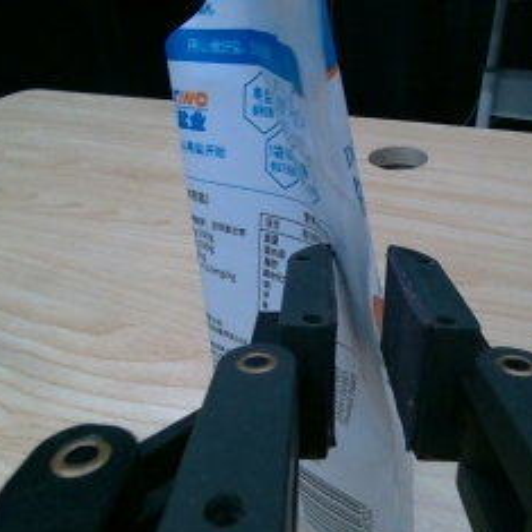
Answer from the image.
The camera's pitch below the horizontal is 35°.
